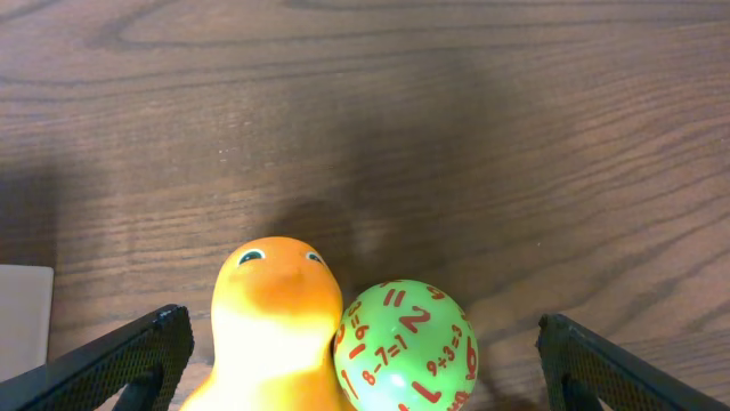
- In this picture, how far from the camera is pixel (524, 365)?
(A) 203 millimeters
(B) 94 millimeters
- (A) 203 millimeters
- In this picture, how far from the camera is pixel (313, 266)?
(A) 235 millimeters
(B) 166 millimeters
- (B) 166 millimeters
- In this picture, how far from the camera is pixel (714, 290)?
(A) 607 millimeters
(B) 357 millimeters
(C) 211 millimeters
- (C) 211 millimeters
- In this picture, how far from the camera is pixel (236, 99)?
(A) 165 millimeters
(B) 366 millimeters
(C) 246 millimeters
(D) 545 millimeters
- (C) 246 millimeters
